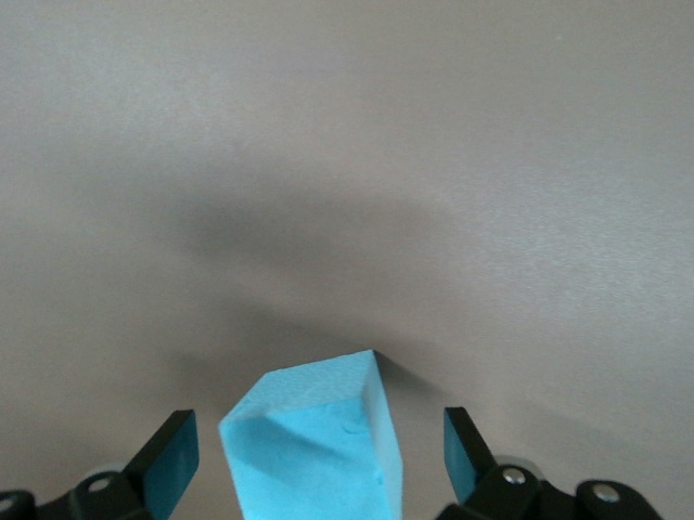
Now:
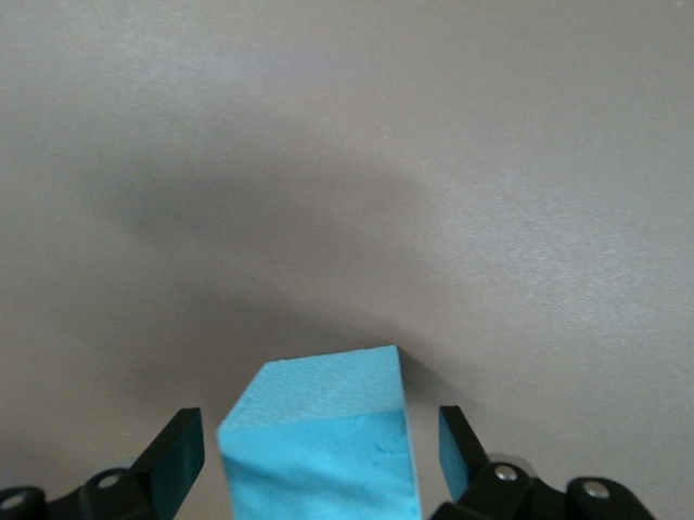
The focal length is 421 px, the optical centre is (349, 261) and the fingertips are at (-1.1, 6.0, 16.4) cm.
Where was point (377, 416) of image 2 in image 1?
[340, 403]
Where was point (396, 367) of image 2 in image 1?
[367, 367]
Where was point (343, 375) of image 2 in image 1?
[323, 376]
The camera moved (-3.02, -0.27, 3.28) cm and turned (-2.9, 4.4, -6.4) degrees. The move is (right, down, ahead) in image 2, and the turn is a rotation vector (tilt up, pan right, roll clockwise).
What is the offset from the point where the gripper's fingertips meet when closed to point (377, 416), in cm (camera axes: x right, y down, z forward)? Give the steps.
Same point in image 1: (340, 403)
Lens distortion: small
With the camera's turn undone = (340, 403) rotated by (2.9, -4.4, 6.4) degrees = (294, 377)
Parallax in x = 294 - 377 = -83 px
Pixels from centre = 294 - 349 = -55 px
Depth = (focal length * move right - pixels from centre * move ahead) / parallax = (421 * (-3.02) - (-55) * 3.28) / (-83) = (-1271.42 - (-180.4)) / (-83) = -1091.02 / (-83) = 13.1 cm
Right of the camera = (x - centre x) * depth / focal length = (377 - 349) * 13.1 / 421 = 0.9 cm
Down from the camera = (y - centre y) * depth / focal length = (416 - 261) * 13.1 / 421 = 4.8 cm
Offset = (right, down, depth) - fingertips = (0.9, 4.8, 13.1) - (-1.1, 6.0, 16.4) = (2.0, -1.2, -3.3) cm
Would closing now pinch that exact spot? maybe
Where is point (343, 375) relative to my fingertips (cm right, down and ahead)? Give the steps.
Same point in image 1: (323, 376)
Lens distortion: small
With the camera's turn undone = (323, 376) rotated by (2.9, -4.4, 6.4) degrees = (279, 349)
Parallax in x = 279 - 343 = -64 px
Pixels from centre = 279 - 349 = -70 px
Depth = (focal length * move right - pixels from centre * move ahead) / parallax = (421 * (-3.02) - (-70) * 3.28) / (-64) = (-1271.42 - (-229.6)) / (-64) = -1041.82 / (-64) = 16.3 cm
Right of the camera = (x - centre x) * depth / focal length = (343 - 349) * 16.3 / 421 = -0.2 cm
Down from the camera = (y - centre y) * depth / focal length = (375 - 261) * 16.3 / 421 = 4.4 cm
Offset = (right, down, depth) - fingertips = (-0.2, 4.4, 16.3) - (-1.1, 6.0, 16.4) = (0.9, -1.6, -0.1) cm
Would closing now pinch that exact spot? maybe
